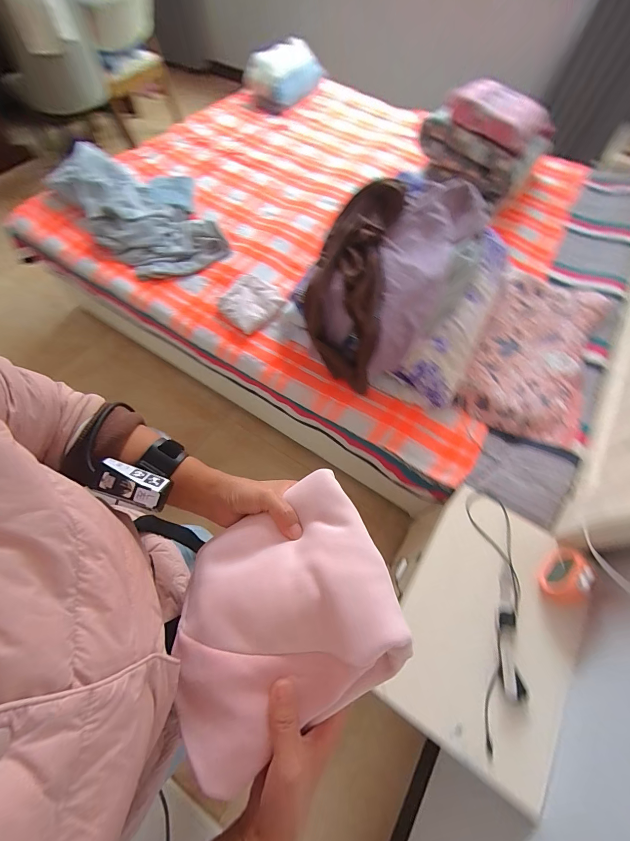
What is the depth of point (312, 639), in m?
0.278
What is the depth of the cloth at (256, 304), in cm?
113.9
